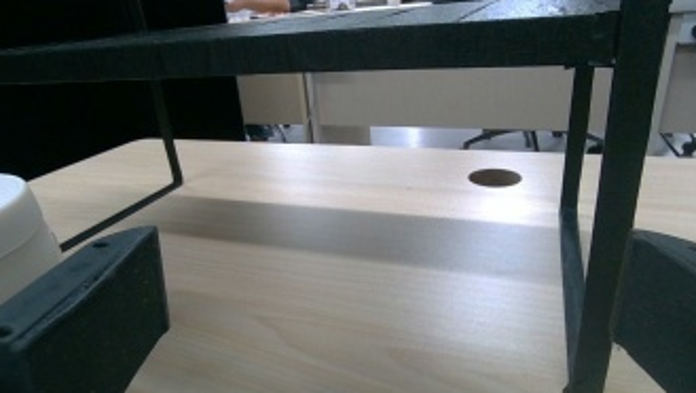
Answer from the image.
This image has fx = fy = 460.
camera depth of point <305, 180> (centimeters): 71.9
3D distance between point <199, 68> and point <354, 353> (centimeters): 23.4
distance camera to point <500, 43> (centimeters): 21.7
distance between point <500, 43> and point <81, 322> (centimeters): 20.8
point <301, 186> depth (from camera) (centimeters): 69.5
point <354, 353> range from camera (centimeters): 35.5
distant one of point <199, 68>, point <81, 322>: point <199, 68>
